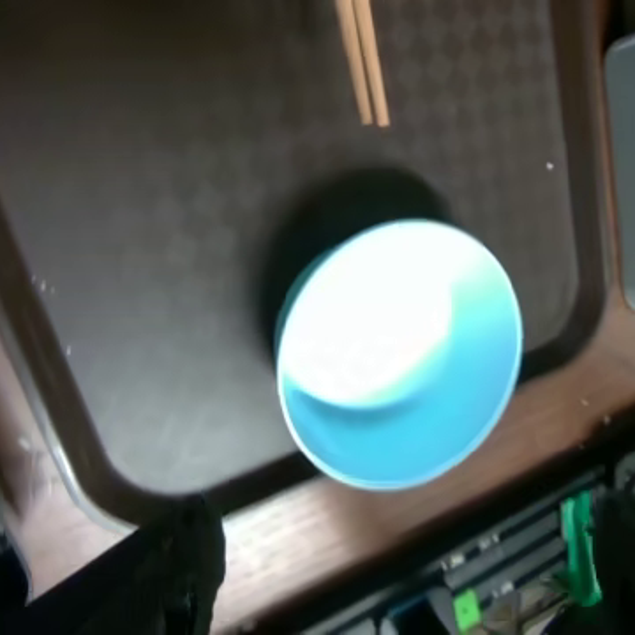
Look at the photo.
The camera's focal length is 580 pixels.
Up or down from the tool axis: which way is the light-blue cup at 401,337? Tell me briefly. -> Go down.
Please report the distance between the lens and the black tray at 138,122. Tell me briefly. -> Close to 22.5cm.
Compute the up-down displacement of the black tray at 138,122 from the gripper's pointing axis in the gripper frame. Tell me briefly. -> About 4.3cm up.
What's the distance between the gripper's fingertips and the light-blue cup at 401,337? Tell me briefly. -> Close to 20.7cm.
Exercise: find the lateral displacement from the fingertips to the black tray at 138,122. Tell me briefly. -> My estimate is 10.4cm to the left.
